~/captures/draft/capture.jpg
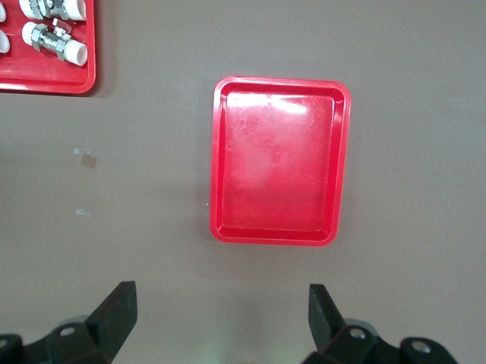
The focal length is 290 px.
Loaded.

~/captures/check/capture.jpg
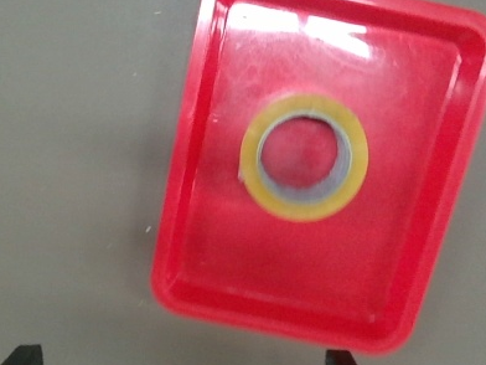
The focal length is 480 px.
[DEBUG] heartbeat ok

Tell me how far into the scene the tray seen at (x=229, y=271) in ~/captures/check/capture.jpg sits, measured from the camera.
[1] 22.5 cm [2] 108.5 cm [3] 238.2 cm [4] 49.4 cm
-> 4
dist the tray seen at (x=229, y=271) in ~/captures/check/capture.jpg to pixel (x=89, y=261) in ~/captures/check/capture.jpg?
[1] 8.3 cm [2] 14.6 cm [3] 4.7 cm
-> 2
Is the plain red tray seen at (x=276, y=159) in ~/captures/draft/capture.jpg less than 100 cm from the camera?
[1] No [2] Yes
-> 2
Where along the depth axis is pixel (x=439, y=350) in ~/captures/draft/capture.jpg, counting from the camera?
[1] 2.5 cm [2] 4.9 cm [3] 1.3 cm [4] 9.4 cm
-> 4
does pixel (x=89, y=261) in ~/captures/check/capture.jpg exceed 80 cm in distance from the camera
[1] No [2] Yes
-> 1
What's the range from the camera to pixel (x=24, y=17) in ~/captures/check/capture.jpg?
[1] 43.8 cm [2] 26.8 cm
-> 1
